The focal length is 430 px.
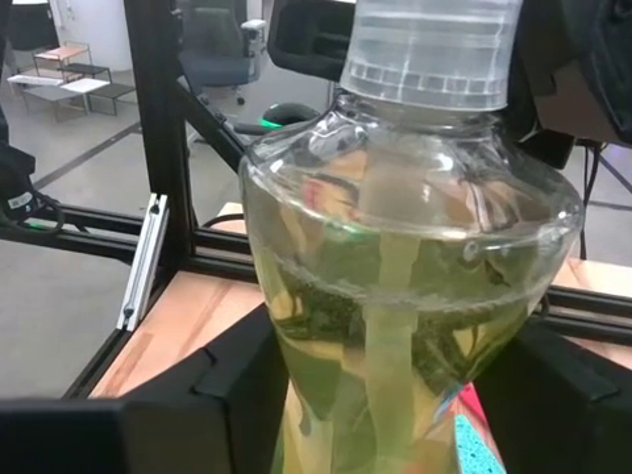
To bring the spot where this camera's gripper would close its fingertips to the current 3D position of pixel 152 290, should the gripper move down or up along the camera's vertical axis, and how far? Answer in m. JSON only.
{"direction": "down", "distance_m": 0.045}

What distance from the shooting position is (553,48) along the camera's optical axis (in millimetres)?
122

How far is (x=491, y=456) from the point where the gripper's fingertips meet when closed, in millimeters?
335

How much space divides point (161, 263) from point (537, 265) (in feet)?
1.723

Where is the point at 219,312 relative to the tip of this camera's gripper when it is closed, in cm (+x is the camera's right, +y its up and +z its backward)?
(-12.9, -7.0, -40.2)

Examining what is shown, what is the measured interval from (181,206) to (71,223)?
20.5 cm

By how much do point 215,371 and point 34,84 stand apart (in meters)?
4.437

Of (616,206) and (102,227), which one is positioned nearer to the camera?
(102,227)

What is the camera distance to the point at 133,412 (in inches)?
1.55

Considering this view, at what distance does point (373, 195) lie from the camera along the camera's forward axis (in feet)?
0.230

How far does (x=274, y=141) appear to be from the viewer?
0.265 ft

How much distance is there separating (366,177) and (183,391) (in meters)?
0.043

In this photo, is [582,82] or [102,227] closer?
[582,82]

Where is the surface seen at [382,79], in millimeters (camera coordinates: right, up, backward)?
(12, 28, -74)

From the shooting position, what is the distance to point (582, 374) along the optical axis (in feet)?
0.209

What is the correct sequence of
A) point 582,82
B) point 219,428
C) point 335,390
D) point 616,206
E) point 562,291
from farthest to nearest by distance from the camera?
1. point 616,206
2. point 562,291
3. point 582,82
4. point 335,390
5. point 219,428

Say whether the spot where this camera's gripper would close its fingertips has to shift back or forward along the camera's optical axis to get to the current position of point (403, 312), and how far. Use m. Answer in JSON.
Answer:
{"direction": "back", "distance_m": 0.039}

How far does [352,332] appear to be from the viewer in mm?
73

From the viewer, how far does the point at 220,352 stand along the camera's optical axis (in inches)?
2.92

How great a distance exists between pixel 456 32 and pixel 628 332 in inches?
22.90

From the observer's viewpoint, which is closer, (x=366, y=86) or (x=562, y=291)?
(x=366, y=86)

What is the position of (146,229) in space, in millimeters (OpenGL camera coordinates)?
(-193, 8, -501)

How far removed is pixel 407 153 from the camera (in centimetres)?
7.4

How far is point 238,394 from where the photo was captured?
65 millimetres

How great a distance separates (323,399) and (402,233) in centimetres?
3.9

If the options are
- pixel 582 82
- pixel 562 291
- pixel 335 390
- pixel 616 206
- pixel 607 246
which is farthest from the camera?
pixel 616 206

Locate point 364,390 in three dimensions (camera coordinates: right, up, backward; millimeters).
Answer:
(9, -28, -79)
